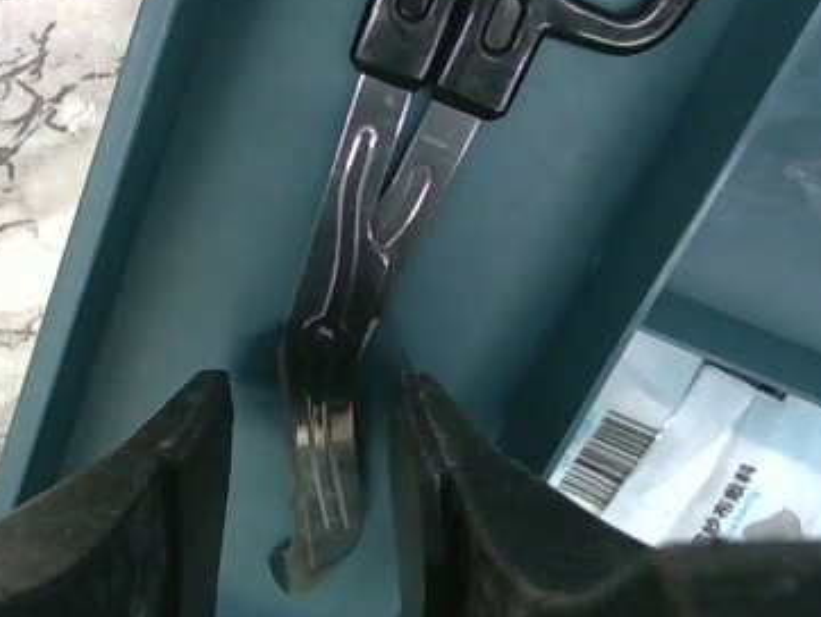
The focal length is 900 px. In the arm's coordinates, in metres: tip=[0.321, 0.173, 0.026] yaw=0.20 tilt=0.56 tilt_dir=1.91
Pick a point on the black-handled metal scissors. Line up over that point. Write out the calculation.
Black-handled metal scissors: at (418, 73)
Going straight down, the gripper lands at: (313, 375)
Offset right in the picture: about 0.016 m
Offset up in the picture: about 0.051 m
Picture right, in the arm's axes = (cos(yaw), sin(yaw)) = (cos(0.20), sin(0.20)) = (0.980, 0.199)
Picture up, in the arm's axes = (-sin(yaw), cos(yaw)) = (-0.199, 0.980)
Move = offset right * picture right + offset up * picture up = 0.016 * (0.980, 0.199) + 0.051 * (-0.199, 0.980) = (0.006, 0.053) m
Target = tip + move = (0.321, 0.173) + (0.006, 0.053) = (0.327, 0.226) m
Length of the move = sqrt(0.006^2 + 0.053^2) = 0.053 m
Lined up before the move (within 0.02 m)? 0.053 >= 0.02, so no
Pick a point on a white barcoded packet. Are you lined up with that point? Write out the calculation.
White barcoded packet: at (713, 454)
Going straight down, the gripper lands at: (313, 375)
Offset right in the picture: about 0.069 m
Offset up in the picture: about -0.015 m
Picture right, in the arm's axes = (cos(yaw), sin(yaw)) = (cos(0.20), sin(0.20)) = (0.980, 0.199)
Picture up, in the arm's axes = (-sin(yaw), cos(yaw)) = (-0.199, 0.980)
Move = offset right * picture right + offset up * picture up = 0.069 * (0.980, 0.199) + (-0.015) * (-0.199, 0.980) = (0.071, -0.001) m
Target = tip + move = (0.321, 0.173) + (0.071, -0.001) = (0.392, 0.172) m
Length of the move = sqrt(0.071^2 + (-0.001)^2) = 0.071 m
Lined up (within 0.02 m)? 0.071 >= 0.02, so no
